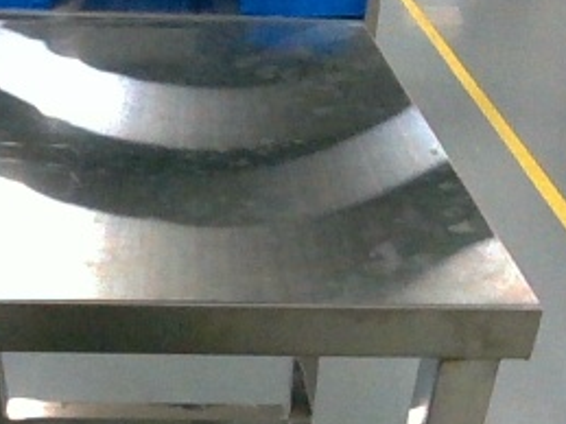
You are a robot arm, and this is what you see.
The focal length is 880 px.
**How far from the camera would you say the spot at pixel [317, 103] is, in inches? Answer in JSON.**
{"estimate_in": 33.2}

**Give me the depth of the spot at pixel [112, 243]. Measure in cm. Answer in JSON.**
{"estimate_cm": 57.1}

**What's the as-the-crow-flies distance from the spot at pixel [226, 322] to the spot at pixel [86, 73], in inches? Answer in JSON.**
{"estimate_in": 18.2}

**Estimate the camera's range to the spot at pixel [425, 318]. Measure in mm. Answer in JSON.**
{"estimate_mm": 524}

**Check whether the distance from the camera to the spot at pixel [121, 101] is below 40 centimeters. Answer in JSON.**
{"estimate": false}

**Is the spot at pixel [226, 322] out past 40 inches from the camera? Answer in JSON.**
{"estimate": false}

